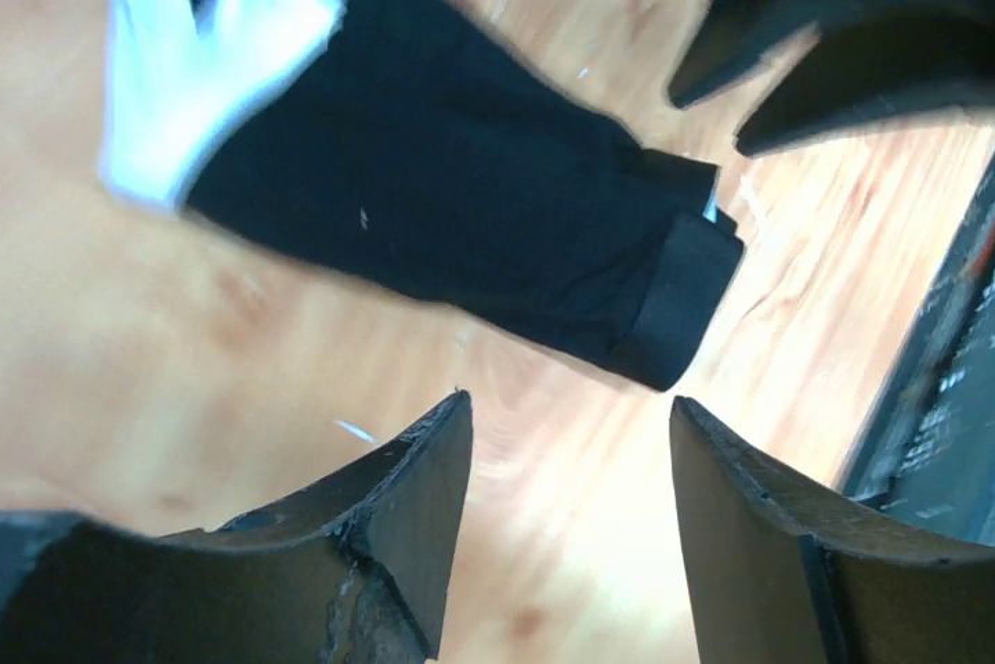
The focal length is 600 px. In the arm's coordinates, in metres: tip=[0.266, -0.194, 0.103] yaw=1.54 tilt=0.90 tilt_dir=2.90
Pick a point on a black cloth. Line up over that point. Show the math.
Black cloth: at (424, 173)
Spot straight below the gripper: (507, 376)
Error right in the picture ≈ -0.034 m
Error up in the picture ≈ 0.070 m
Picture right, in the arm's axes = (cos(yaw), sin(yaw)) = (cos(1.54), sin(1.54)) = (0.031, 1.000)
Picture up, in the arm's axes = (-sin(yaw), cos(yaw)) = (-1.000, 0.031)
Move = error right × picture right + error up × picture up = -0.034 × (0.031, 1.000) + 0.070 × (-1.000, 0.031) = (-0.071, -0.032) m
Target = tip + move = (0.266, -0.194) + (-0.071, -0.032) = (0.195, -0.226) m
Length of the move = √((-0.071)² + (-0.032)²) = 0.078 m
Lined up before the move (within 0.02 m)? 0.078 ≥ 0.02, so no
